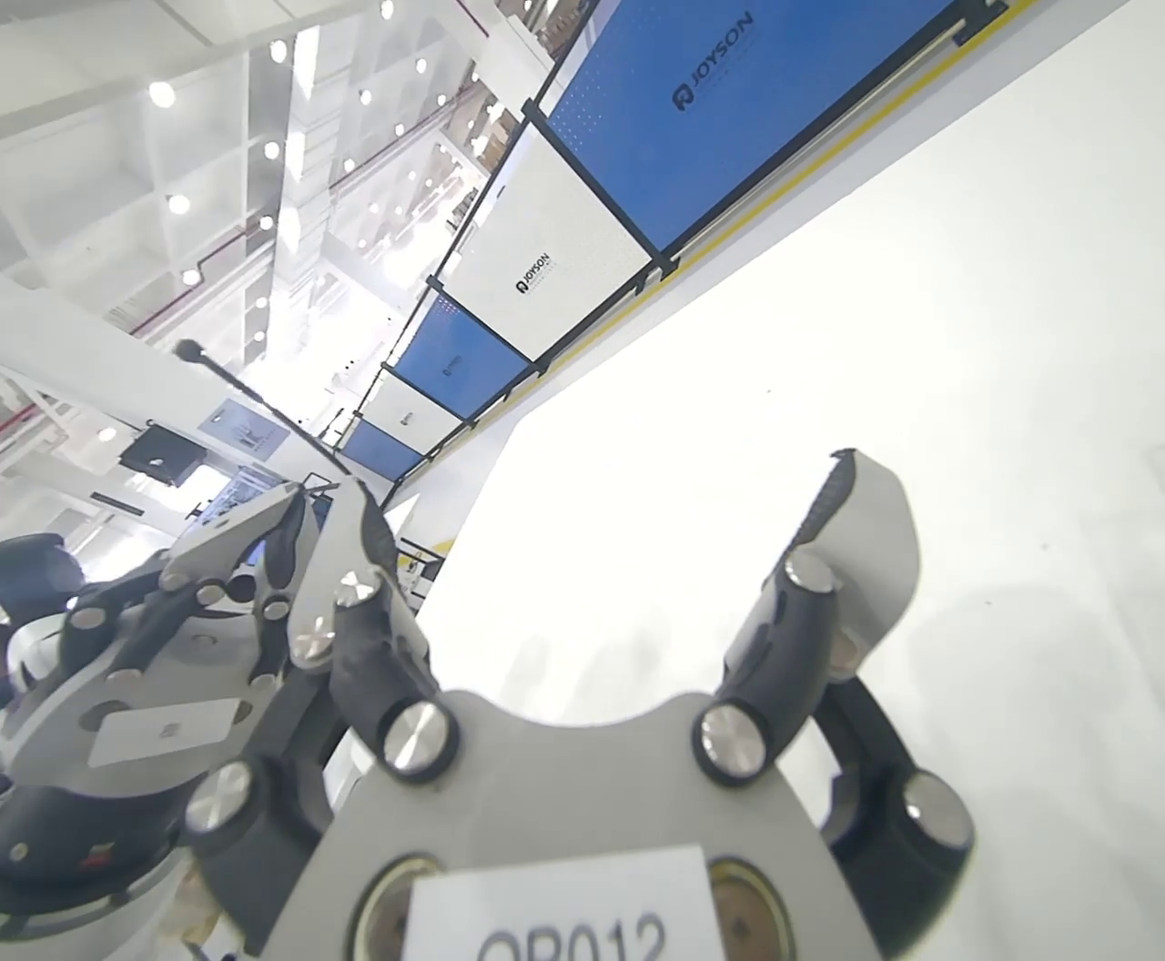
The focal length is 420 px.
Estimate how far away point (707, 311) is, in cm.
45.8
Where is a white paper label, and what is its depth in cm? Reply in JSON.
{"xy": [566, 901], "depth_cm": 4.4}
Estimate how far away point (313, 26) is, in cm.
363.8
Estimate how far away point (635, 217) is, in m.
2.268
